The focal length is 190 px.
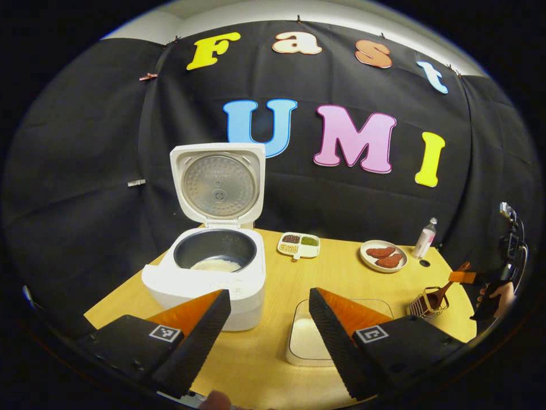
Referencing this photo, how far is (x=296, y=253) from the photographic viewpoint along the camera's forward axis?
0.62m

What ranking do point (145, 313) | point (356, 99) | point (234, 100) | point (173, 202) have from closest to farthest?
1. point (145, 313)
2. point (356, 99)
3. point (234, 100)
4. point (173, 202)

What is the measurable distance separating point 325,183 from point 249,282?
608 millimetres

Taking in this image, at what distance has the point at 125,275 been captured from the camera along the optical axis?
2.267 ft

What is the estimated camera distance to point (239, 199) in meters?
0.48

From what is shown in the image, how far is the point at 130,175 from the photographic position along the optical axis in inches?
28.81

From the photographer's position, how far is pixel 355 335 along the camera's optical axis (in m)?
0.06

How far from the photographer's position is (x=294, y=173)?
77.0 cm

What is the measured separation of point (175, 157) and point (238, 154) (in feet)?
0.52

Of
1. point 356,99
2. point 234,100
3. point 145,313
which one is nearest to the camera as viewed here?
point 145,313

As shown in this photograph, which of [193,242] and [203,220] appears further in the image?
[203,220]

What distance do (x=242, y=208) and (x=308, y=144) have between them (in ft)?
1.45

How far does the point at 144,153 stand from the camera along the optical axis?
774 millimetres

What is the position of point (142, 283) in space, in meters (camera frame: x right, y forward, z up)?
(-0.397, 0.399, -0.272)

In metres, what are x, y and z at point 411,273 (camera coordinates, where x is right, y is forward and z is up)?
(0.510, 0.474, -0.279)

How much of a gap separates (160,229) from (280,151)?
2.728ft

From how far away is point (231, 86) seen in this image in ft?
2.19

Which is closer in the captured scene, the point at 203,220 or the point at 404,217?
the point at 203,220

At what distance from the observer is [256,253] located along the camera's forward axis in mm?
402

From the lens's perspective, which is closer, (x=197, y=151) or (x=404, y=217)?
(x=197, y=151)

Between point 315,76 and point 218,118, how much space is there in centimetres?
50.1

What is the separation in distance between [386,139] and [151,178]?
118.5cm

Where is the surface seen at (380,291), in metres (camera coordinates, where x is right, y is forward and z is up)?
(0.330, 0.425, -0.295)
